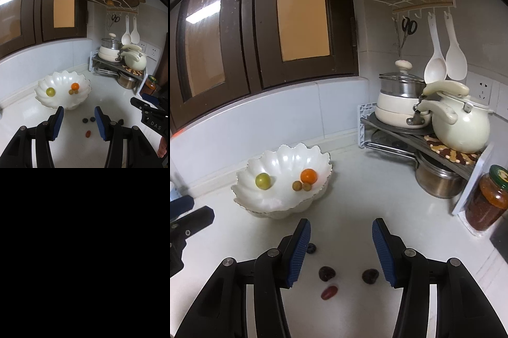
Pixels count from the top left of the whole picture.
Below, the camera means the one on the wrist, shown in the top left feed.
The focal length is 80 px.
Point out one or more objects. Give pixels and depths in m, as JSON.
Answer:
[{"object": "red oval fruit", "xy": [88, 133], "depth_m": 0.252}, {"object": "green fruit", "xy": [50, 91], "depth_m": 0.370}, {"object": "white scalloped bowl", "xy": [49, 101], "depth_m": 0.366}]

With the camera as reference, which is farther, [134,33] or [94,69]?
[94,69]

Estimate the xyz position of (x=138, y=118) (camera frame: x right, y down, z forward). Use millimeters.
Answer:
(286, 170, 309)

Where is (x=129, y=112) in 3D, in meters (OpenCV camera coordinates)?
(0.234, 0.144, 0.340)

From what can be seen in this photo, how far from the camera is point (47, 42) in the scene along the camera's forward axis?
400mm

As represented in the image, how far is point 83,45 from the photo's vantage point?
528 millimetres

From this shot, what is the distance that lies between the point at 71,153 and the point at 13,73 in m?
0.454

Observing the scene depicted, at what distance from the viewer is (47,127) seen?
66 millimetres

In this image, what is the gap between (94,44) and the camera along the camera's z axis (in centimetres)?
59.3

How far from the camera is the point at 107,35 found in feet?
1.964

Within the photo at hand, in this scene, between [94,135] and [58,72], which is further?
[58,72]

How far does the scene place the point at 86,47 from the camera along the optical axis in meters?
0.555

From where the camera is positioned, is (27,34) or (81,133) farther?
(27,34)

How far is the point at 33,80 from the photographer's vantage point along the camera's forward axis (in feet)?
1.320

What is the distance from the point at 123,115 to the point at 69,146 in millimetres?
278

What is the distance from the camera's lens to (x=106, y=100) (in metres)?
0.407

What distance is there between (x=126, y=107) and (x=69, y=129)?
308 millimetres

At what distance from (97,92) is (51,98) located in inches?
10.24
